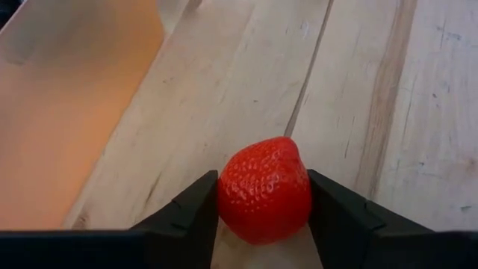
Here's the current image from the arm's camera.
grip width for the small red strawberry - 0.034 meters
